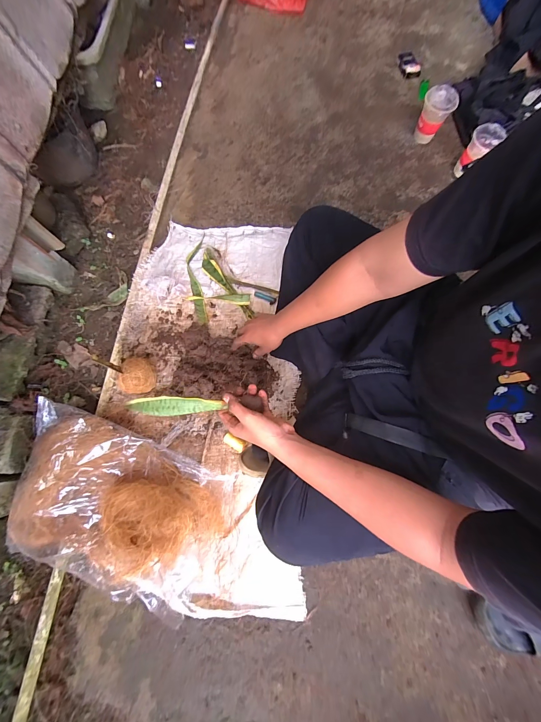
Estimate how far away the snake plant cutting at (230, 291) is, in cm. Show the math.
Edge pixels: (203, 252), (252, 318)
Physical span ≈ 21.9 cm
Span in the image = √((252 - 203)² + (318 - 252)²) = 82 px
Focal length ≈ 290 px
Distance from the camera = focal length × physical span / span in the image = 290 × 21.9 / 82 = 77.5 cm
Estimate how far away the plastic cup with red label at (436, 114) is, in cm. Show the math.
Edge pixels: (454, 88), (414, 138)
Physical span ≈ 19.2 cm
Span in the image = √((454 - 414)² + (138 - 88)²) = 64 px
Distance from the camera = focal length × physical span / span in the image = 290 × 19.2 / 64 = 87.0 cm
